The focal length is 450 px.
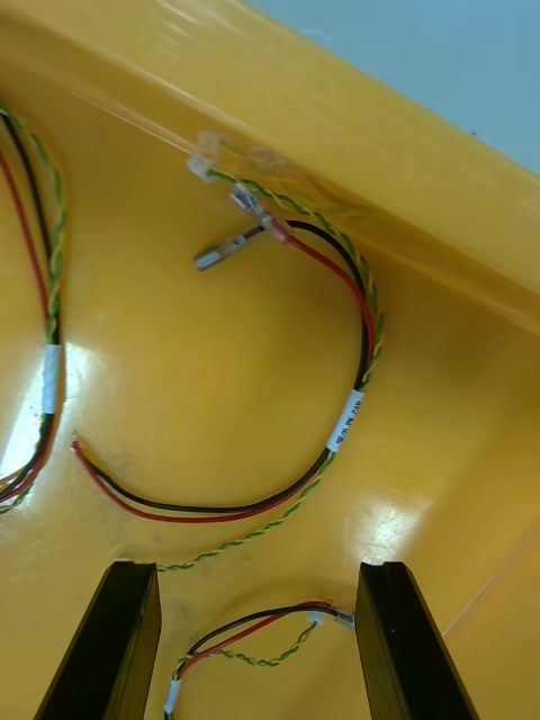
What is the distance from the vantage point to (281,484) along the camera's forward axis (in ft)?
0.538

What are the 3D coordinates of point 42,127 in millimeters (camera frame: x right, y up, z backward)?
(-61, 65, -124)

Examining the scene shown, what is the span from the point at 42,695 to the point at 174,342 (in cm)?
18.2

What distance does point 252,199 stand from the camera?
128mm

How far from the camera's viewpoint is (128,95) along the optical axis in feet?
0.377

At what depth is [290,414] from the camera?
155 mm

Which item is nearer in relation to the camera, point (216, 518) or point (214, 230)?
point (214, 230)

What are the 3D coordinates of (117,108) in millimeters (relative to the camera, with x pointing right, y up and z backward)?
(-39, 69, -121)

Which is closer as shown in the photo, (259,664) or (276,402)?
(276,402)

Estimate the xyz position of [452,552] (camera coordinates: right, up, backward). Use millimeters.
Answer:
(77, -77, -176)

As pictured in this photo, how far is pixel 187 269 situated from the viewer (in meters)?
0.138

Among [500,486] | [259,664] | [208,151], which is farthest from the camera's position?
[259,664]

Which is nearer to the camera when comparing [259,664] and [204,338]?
[204,338]

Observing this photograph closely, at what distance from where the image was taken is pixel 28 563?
0.174 metres

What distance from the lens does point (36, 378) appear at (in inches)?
5.81

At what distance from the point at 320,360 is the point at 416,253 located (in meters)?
0.045

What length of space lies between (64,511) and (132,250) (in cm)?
10.2

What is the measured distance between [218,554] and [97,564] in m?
0.048

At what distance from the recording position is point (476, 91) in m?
0.126

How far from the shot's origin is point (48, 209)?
130 millimetres

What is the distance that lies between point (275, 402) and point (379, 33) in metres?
0.113

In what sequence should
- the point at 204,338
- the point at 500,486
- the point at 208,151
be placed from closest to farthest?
the point at 208,151 < the point at 204,338 < the point at 500,486

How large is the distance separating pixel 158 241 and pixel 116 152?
0.088ft
